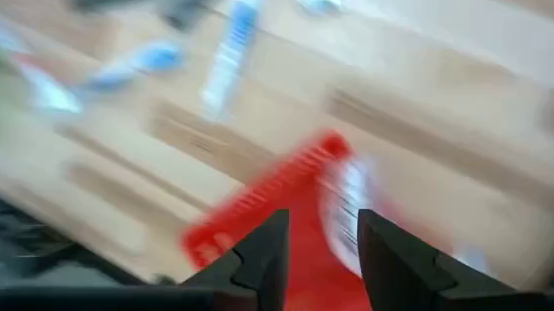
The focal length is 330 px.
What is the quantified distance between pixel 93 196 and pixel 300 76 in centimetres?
25.0

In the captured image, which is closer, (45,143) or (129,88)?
(129,88)

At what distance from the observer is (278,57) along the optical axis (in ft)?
0.948

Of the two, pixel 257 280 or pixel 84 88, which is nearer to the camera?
pixel 257 280

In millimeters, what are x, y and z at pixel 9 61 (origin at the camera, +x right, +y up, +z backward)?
(-290, 102, -369)

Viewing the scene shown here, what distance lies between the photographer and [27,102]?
0.366 metres

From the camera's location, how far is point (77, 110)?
1.144 ft

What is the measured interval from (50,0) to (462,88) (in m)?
0.407

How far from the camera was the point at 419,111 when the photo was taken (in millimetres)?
260

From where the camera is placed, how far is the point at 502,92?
24.3 cm

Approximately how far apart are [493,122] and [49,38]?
432mm

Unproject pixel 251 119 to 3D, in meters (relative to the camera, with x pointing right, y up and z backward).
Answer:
(-0.023, 0.032, -0.298)

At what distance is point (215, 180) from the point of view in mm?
311

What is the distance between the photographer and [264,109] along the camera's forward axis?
0.966 feet

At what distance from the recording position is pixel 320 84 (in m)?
0.280

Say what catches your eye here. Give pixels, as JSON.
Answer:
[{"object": "white sachet", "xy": [348, 210]}]

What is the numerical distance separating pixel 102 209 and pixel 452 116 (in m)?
0.348

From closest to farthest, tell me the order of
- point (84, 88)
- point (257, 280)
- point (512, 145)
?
point (257, 280)
point (512, 145)
point (84, 88)
